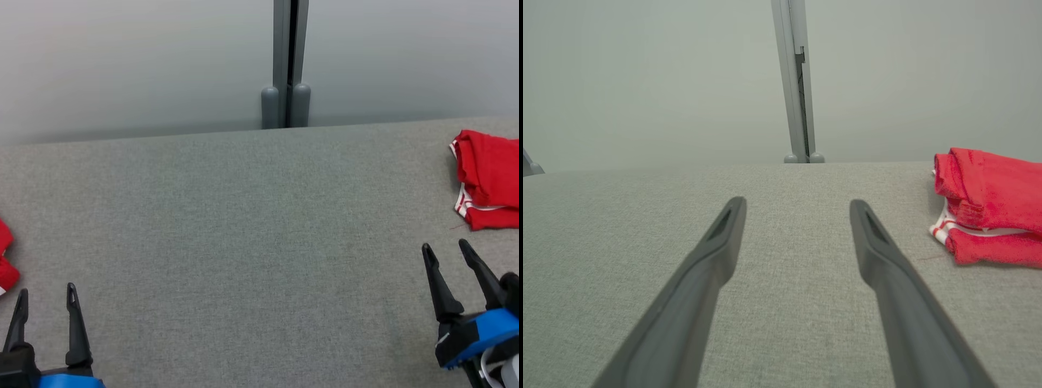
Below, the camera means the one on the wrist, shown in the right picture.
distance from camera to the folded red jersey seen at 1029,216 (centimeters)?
Around 20.2 cm
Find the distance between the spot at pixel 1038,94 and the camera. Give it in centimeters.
Around 49.5 cm
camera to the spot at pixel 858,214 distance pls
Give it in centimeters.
Around 9.6 cm
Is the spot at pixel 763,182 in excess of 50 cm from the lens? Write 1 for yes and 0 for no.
0
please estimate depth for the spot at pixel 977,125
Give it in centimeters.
Around 56.2 cm
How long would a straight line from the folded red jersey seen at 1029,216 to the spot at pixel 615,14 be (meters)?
Around 0.844 m
